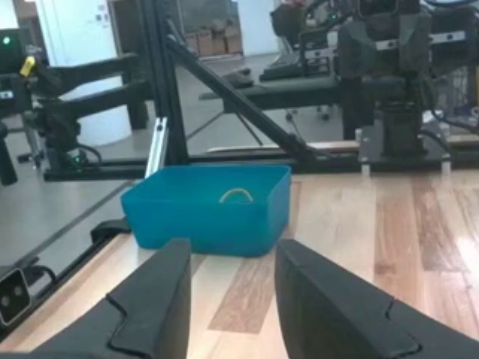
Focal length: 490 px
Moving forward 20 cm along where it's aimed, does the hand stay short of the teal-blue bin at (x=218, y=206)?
Yes
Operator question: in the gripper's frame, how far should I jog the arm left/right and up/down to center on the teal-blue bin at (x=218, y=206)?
Right by 1.9 cm, down by 16.0 cm
